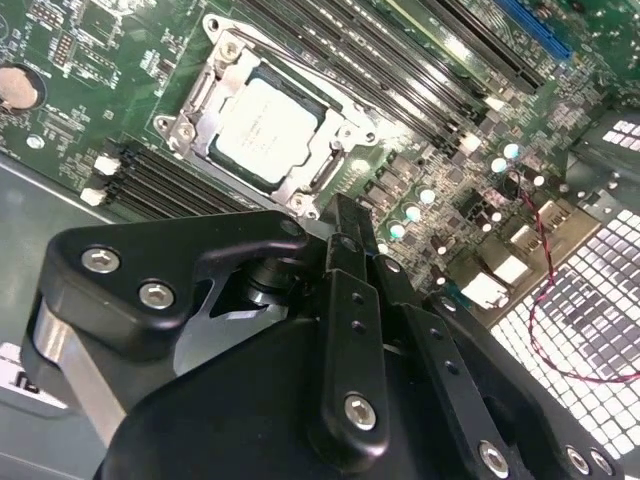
Q1. How far would I have to move to get from the spot at pixel (246, 276) to the spot at pixel (185, 105) in a straight line in m? Number only.
A1. 0.129

Q2. I need to know which of the spot at pixel (246, 276) and the spot at pixel (234, 198) is farther from the camera.
A2. spot at pixel (234, 198)

Q3. Depth reading at the spot at pixel (185, 105) in m? Number only.
A3. 0.200

Q4. Distance of the spot at pixel (122, 255) from the lens in m? Number only.
A4. 0.074

Q5. Quick one: depth of the spot at pixel (103, 220) in m? Number only.
A5. 0.226

Q6. Distance of the spot at pixel (329, 116) from the lens in m? Number only.
A6. 0.202

